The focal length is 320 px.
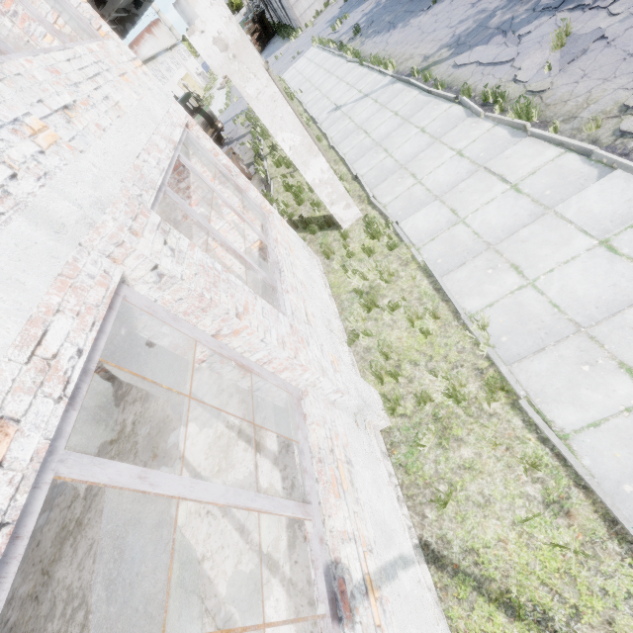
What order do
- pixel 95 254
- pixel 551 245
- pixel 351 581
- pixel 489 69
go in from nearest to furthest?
pixel 95 254 < pixel 351 581 < pixel 551 245 < pixel 489 69

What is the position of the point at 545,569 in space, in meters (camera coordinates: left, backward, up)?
(-2.27, -3.14, -2.51)

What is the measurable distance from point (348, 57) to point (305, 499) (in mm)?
19410

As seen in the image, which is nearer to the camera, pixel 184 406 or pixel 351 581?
pixel 351 581

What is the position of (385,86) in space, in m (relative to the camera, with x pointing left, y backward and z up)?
(-2.51, -11.54, 8.38)

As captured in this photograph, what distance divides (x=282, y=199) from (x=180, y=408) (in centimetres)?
771

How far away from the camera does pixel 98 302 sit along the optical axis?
76.3 inches

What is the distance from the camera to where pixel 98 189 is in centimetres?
219

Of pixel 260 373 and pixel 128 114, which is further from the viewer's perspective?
pixel 128 114

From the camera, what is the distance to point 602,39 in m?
6.45

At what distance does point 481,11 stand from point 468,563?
14796 millimetres

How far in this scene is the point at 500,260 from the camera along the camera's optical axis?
519 cm

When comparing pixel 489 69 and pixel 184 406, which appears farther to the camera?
pixel 489 69

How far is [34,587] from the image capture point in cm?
598

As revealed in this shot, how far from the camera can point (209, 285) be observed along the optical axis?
2705 mm

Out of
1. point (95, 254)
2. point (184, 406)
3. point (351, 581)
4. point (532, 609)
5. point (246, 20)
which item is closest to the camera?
point (95, 254)

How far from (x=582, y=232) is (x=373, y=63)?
42.5ft

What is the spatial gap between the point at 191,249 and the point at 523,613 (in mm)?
4669

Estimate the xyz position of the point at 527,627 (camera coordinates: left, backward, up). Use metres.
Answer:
(-2.01, -3.01, -2.96)

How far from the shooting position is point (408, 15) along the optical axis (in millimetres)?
14234

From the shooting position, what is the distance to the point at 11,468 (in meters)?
1.21

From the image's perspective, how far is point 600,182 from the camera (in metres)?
4.84

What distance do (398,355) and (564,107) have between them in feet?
19.2
